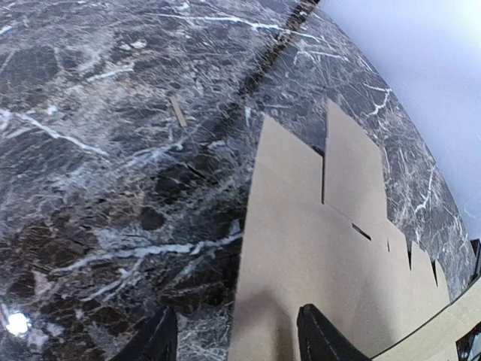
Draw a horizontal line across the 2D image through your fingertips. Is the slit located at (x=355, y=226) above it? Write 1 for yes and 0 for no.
1.
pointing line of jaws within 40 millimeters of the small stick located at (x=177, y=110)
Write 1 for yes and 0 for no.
0
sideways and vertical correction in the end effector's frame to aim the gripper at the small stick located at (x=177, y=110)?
Go 4.9 centimeters to the left and 5.8 centimeters up.
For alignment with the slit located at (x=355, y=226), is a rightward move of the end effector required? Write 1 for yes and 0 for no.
1
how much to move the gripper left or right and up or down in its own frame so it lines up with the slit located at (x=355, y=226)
The sideways and vertical offset from the gripper's axis to the slit located at (x=355, y=226) is 10.8 centimeters to the right and 3.9 centimeters down.
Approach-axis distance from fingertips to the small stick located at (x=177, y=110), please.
Estimated 14.5 centimeters.
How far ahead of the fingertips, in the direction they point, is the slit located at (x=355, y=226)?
Approximately 12.1 centimeters.
